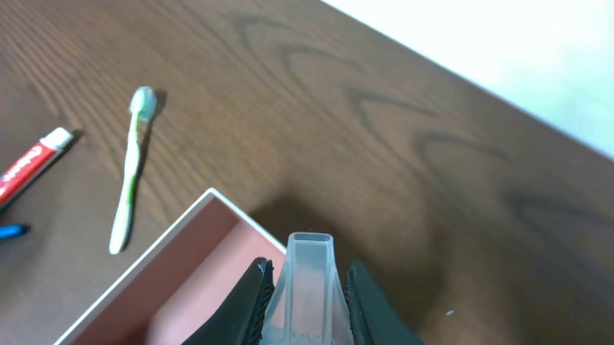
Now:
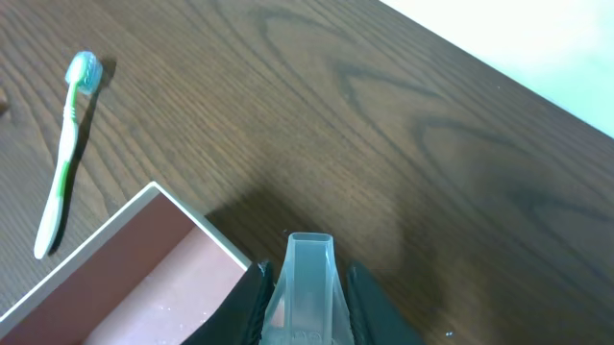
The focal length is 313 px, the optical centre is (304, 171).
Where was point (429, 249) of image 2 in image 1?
[433, 244]
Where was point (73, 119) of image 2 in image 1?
[137, 142]
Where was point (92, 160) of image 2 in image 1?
[151, 174]
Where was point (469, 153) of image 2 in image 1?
[465, 162]
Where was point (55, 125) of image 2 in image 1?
[120, 147]
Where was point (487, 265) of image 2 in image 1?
[483, 257]
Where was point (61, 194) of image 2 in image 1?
[129, 202]
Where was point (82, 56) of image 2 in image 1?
[141, 90]
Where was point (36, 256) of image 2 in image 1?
[112, 252]
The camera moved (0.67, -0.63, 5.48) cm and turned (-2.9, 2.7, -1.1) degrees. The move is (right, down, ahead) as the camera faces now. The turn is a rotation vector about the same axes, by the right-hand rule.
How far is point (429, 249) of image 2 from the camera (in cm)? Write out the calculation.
Same point in image 1: (433, 244)
Lens distortion: small
With the camera's turn undone = (433, 244) rotated by (2.9, -2.7, 1.1) degrees = (414, 229)
Shift in y = 229 - 249 = -20 px
Pixels from centre = 229 - 171 = 58 px
Depth = (focal length · move down - pixels from centre · move ahead) / shift = (313 · (-0.63) - 58 · 5.48) / (-20) = (-197.19 - 317.84) / (-20) = -515.03 / (-20) = 25.8 cm
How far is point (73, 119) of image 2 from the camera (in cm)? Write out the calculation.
Same point in image 1: (137, 142)
Lens distortion: small
With the camera's turn undone = (137, 142) rotated by (2.9, -2.7, 1.1) degrees = (117, 121)
Shift in x = 117 - 73 = 44 px
Pixels from centre = 117 - 304 = -187 px
Depth = (focal length · move right - pixels from centre · move ahead) / shift = (313 · 0.67 - (-187) · 5.48) / 44 = (209.71 - (-1024.76)) / 44 = 1234.47 / 44 = 28.1 cm
